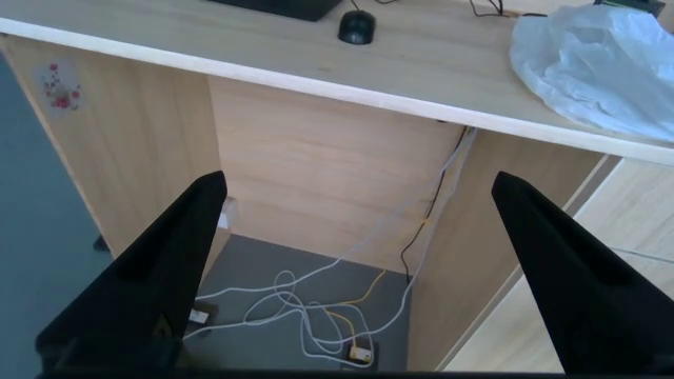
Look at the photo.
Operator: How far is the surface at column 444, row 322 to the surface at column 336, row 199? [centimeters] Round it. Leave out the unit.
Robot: 48
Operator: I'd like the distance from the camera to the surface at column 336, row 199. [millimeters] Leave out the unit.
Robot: 1100
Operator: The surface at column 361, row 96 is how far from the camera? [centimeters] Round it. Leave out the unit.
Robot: 35
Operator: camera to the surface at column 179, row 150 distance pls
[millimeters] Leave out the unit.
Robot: 840
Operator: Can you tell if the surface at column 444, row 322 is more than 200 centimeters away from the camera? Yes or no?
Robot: no
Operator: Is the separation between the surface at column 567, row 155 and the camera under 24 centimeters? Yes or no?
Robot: no
